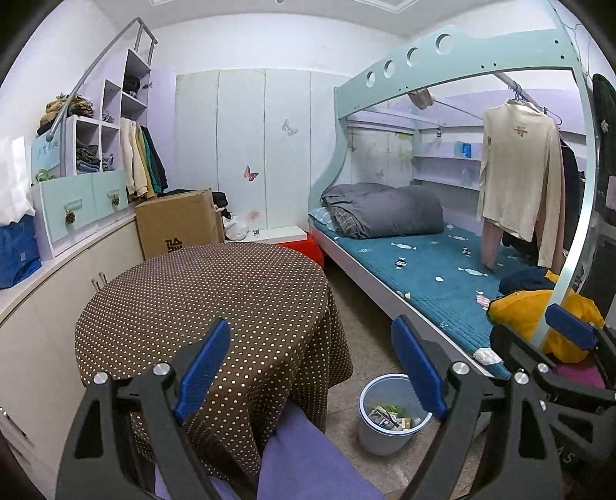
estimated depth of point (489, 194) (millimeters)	819
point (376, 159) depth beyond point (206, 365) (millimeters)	2017
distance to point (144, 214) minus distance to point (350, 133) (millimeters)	-864
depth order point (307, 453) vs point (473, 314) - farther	point (473, 314)
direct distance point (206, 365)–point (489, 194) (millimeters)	1170
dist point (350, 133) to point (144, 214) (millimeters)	1790
